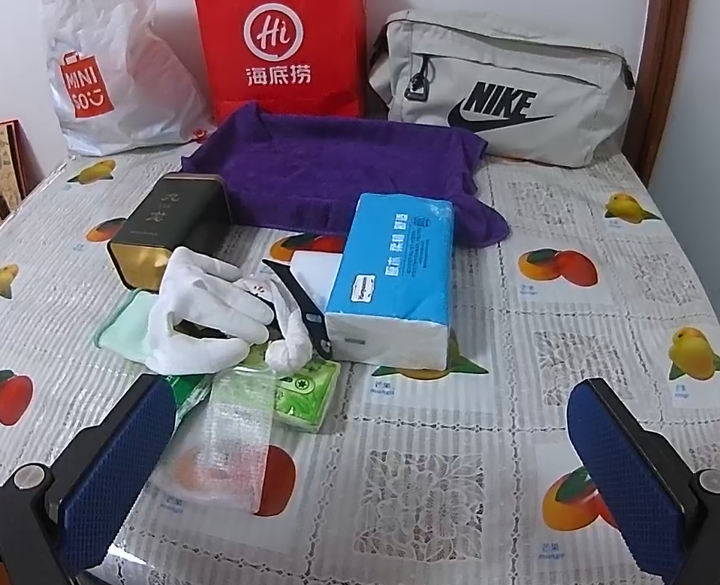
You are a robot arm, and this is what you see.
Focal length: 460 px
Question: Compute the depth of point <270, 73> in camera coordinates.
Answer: ~0.598m

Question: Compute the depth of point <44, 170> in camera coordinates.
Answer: ~0.866m

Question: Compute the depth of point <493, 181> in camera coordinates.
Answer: ~0.548m

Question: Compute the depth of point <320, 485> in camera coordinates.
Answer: ~0.288m

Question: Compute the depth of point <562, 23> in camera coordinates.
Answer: ~0.608m

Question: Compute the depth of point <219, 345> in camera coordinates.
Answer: ~0.311m

